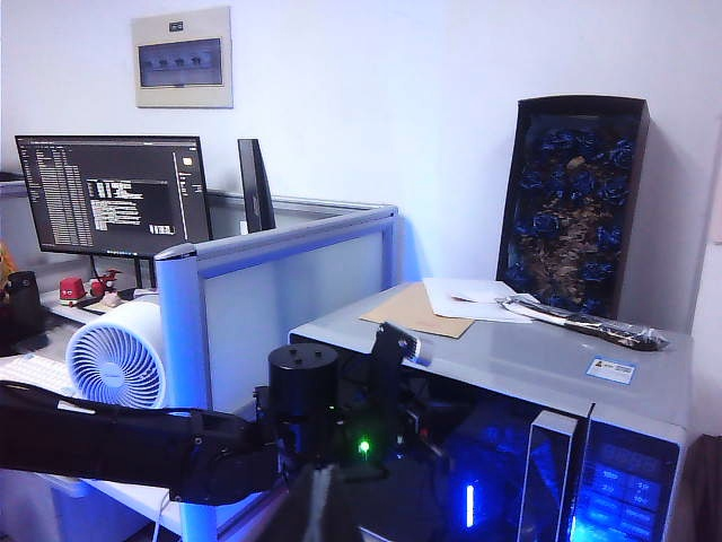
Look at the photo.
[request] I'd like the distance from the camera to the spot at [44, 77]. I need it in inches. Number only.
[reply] 73.9
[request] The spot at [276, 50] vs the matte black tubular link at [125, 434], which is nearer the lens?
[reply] matte black tubular link at [125, 434]
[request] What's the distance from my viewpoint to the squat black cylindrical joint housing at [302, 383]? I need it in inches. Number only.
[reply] 17.1
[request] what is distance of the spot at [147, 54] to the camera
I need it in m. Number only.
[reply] 1.576
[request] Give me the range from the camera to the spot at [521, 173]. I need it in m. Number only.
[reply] 0.977
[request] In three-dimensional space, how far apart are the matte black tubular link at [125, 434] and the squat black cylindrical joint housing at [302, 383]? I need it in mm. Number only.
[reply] 141
